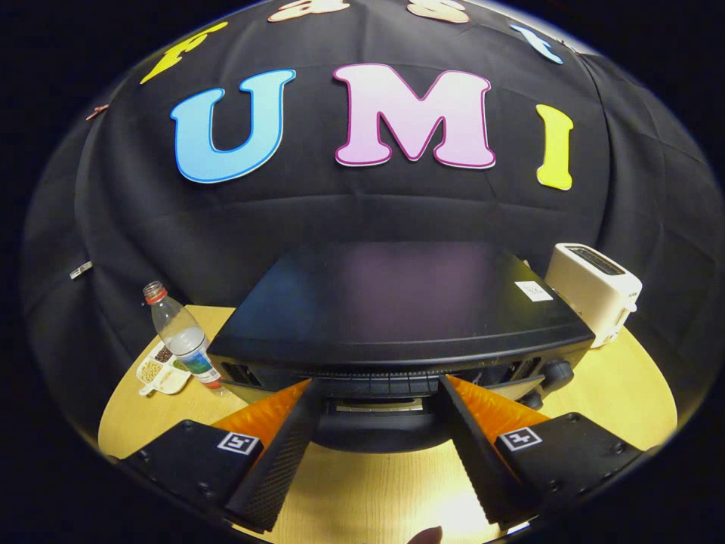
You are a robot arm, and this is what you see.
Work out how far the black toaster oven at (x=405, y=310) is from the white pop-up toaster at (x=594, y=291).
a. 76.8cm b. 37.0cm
b.
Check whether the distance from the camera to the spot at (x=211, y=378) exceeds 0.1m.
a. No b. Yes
b.
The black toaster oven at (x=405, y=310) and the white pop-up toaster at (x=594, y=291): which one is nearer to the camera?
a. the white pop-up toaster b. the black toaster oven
b.
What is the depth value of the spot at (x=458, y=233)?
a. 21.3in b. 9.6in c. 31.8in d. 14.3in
a.
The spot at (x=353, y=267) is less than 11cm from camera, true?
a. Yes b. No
b.
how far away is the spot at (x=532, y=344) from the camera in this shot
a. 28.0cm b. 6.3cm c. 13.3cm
c.
